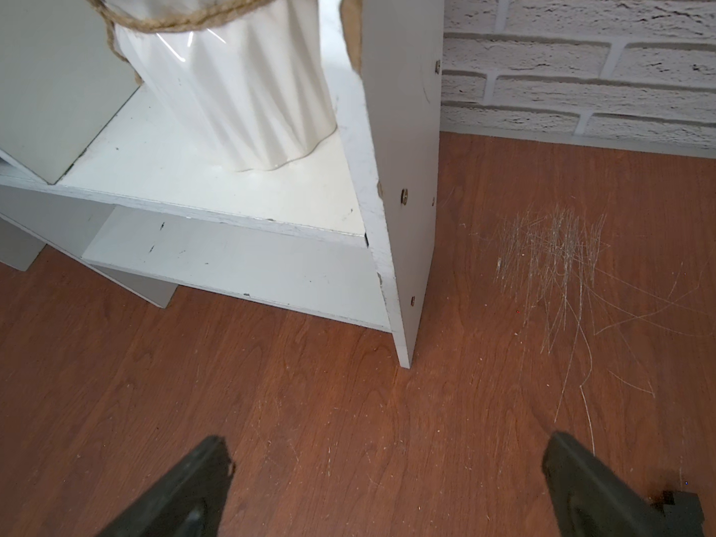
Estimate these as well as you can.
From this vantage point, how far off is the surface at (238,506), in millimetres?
340
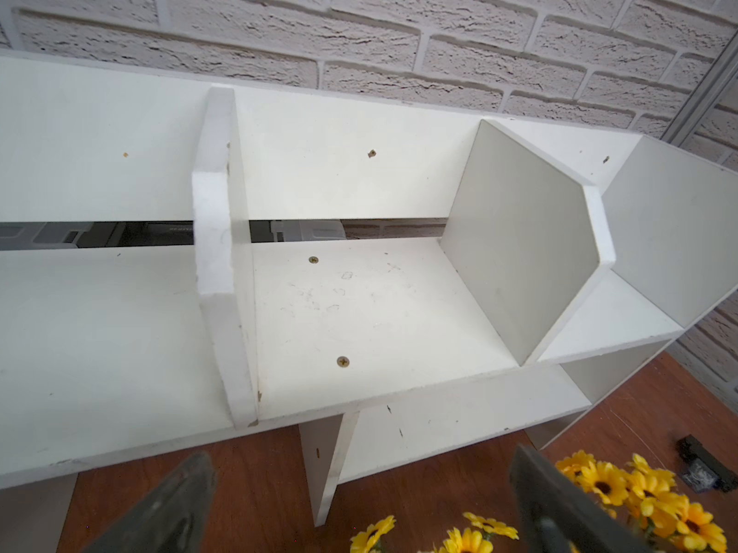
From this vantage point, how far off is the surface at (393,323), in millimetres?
222
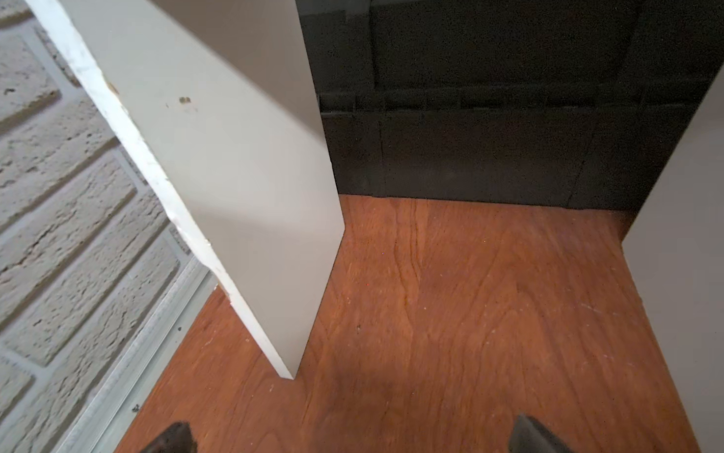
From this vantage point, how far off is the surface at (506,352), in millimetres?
227
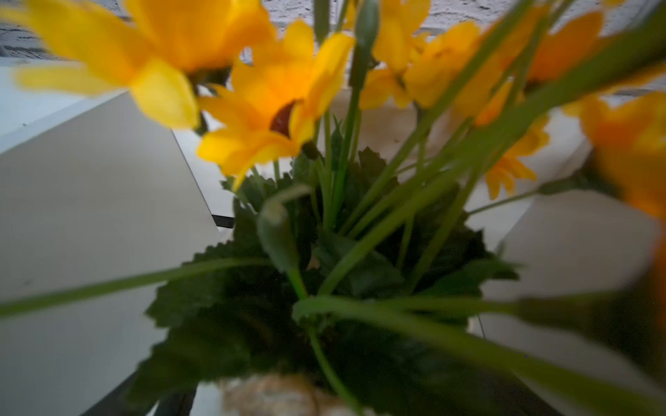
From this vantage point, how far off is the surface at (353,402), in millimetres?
60
